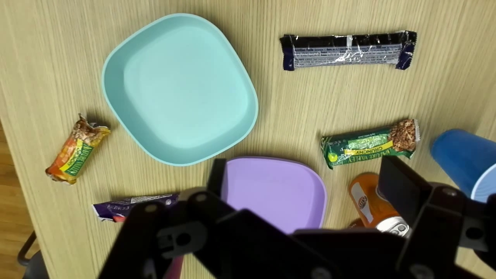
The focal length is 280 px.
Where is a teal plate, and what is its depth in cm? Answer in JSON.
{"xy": [179, 93], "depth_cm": 40.0}
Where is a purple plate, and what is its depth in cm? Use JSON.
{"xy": [274, 187], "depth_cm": 45.2}
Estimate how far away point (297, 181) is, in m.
0.446
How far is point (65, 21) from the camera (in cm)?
36.9
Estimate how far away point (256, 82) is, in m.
0.390
